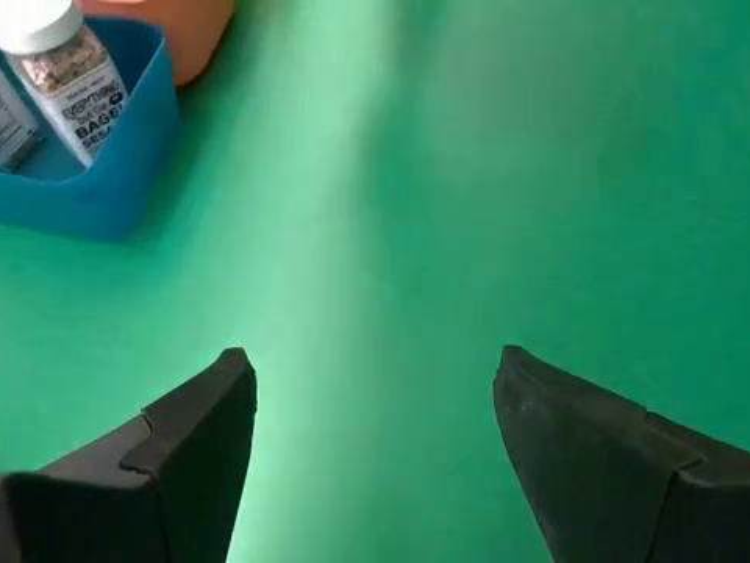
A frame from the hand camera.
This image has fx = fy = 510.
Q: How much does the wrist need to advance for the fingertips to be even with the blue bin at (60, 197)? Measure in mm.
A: 162 mm
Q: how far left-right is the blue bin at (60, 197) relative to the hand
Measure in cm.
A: 14.8 cm to the left
